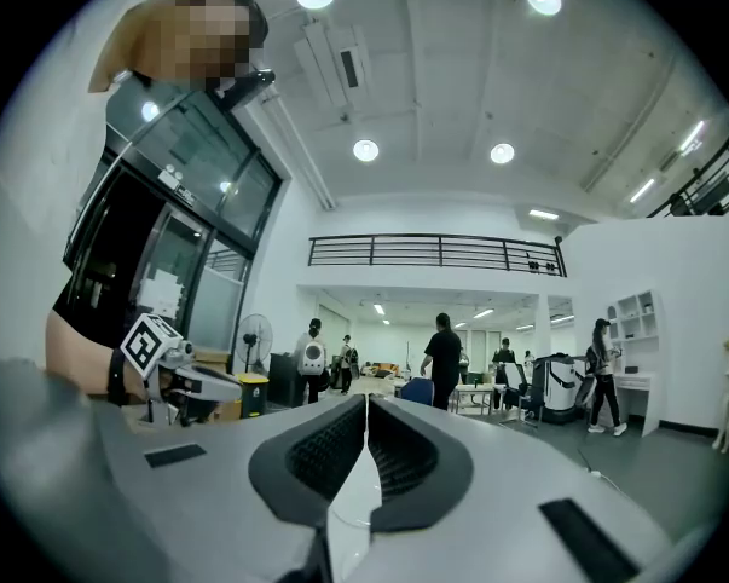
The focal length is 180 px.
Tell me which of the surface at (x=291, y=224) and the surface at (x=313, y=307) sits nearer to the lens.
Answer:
The surface at (x=291, y=224)
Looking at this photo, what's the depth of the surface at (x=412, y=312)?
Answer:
Approx. 5.81 m
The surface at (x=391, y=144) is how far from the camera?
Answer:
Approx. 3.92 m
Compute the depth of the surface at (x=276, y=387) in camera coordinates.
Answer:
Approx. 2.61 m
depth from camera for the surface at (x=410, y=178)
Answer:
Approx. 4.24 m
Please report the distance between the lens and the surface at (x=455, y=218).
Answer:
Approx. 3.87 m
